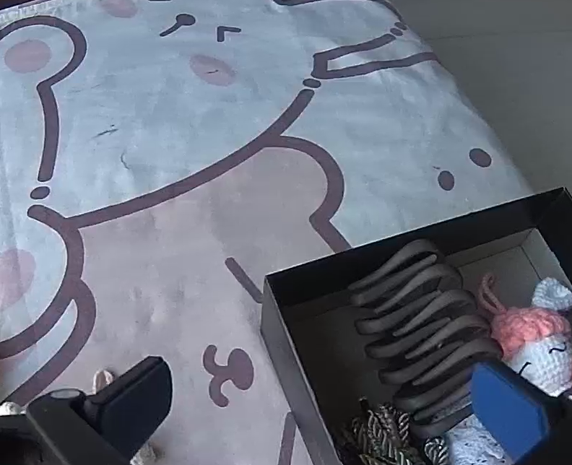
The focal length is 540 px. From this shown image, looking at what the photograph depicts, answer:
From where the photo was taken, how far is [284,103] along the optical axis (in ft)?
1.376

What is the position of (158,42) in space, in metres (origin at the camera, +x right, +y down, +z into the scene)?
(-0.116, -0.170, 0.456)

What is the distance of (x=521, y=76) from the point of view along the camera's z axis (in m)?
0.749

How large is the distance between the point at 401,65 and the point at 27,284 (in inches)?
13.98

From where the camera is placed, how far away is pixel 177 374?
29.7 cm

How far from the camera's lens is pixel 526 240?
35.2cm

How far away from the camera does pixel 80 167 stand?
0.371m

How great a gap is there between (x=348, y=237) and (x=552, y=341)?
149mm

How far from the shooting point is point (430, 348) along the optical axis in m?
0.266

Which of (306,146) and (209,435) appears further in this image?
(306,146)

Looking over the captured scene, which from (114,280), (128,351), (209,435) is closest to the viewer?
(209,435)

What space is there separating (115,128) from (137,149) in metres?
0.029

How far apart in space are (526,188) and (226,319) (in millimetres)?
263

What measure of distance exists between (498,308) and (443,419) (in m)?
0.093

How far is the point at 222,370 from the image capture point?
11.84 inches

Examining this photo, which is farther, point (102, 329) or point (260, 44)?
point (260, 44)

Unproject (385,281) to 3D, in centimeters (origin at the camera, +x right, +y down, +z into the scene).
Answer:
(5.2, 2.6, 28.1)

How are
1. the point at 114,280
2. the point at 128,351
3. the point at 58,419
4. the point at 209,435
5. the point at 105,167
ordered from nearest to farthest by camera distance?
1. the point at 58,419
2. the point at 209,435
3. the point at 128,351
4. the point at 114,280
5. the point at 105,167

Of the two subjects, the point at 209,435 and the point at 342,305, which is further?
the point at 342,305

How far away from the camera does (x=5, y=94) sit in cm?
41.2

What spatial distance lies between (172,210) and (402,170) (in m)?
0.169

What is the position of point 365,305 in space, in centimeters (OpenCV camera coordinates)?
(4.2, 3.9, 28.3)

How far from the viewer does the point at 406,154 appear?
400 millimetres
